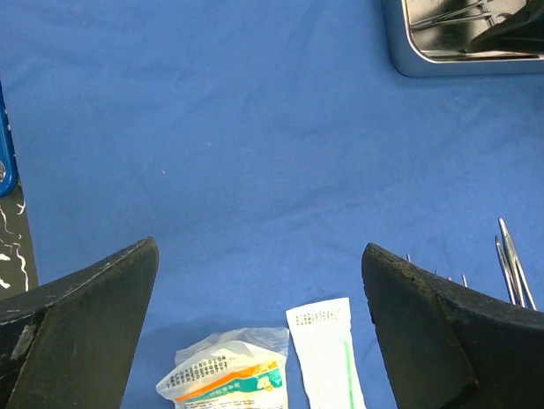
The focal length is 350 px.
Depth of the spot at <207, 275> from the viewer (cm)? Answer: 30.7
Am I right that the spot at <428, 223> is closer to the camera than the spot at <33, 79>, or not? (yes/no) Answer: No.
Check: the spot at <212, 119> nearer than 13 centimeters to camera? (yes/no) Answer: No.
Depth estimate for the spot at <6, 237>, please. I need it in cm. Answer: 28.7
